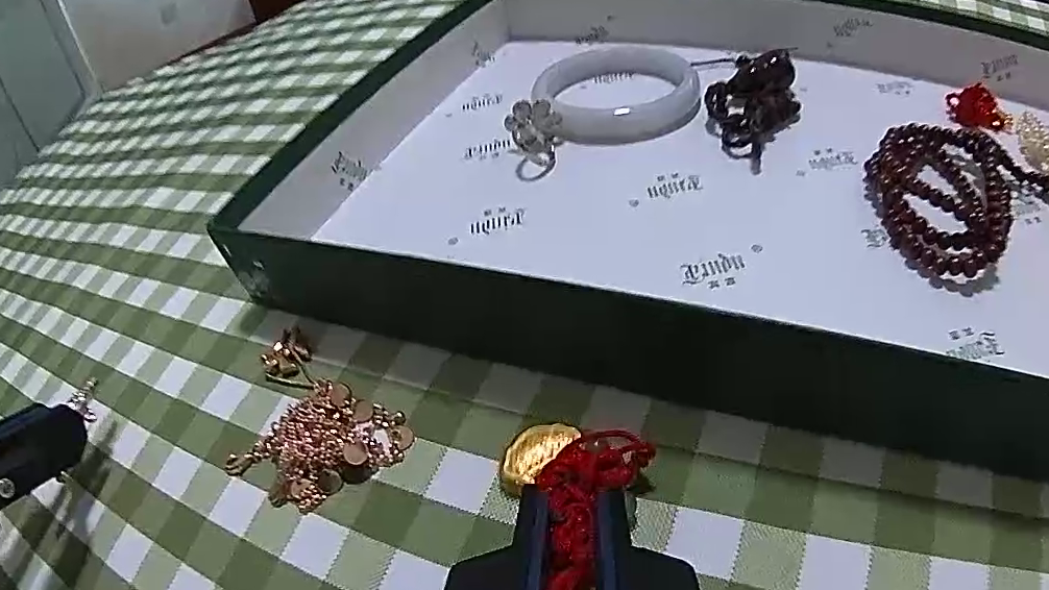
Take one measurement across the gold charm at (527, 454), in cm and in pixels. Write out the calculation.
Actual size ≈ 2.0 cm
Edge pixels: (498, 484), (560, 423)
Size in the image = √((560 - 498)² + (484 - 423)²) = 87 px
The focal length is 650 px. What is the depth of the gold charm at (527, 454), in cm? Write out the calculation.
Depth = focal length × actual size / size in the image = 650 × 2.0 / 87 = 14.9 cm
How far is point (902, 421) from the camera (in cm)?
12.6
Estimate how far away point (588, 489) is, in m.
0.129
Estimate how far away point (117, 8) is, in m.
1.713
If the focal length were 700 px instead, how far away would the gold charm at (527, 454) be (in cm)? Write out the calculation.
Depth = focal length × actual size / size in the image = 700 × 2.0 / 87 = 16.1 cm
